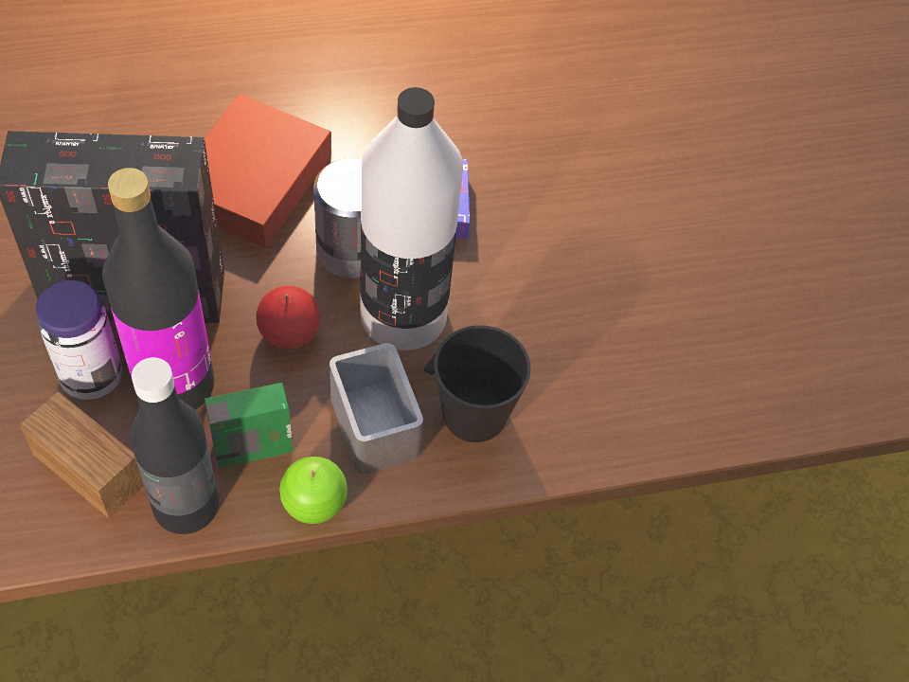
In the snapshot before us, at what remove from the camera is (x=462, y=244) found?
1.34 metres

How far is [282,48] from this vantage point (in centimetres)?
147.6

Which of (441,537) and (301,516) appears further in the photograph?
(441,537)

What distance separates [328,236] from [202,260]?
0.447ft

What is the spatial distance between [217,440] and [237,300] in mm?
196

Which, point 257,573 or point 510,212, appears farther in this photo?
point 257,573

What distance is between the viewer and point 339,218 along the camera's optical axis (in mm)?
1221

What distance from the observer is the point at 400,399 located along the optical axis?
1.21 m

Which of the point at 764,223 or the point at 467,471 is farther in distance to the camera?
the point at 764,223

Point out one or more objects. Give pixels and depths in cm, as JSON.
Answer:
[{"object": "box", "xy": [249, 424], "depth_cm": 113.0}]

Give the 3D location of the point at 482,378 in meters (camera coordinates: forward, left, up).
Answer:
(1.232, -0.027, -0.036)

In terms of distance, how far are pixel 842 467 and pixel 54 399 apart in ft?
4.41

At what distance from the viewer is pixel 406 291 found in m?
1.18

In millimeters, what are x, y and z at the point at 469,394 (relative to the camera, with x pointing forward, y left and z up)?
(1239, -14, -52)

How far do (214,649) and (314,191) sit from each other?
858 millimetres

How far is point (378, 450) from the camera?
3.800ft

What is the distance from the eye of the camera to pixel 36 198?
1098mm

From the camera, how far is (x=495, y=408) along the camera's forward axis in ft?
3.73
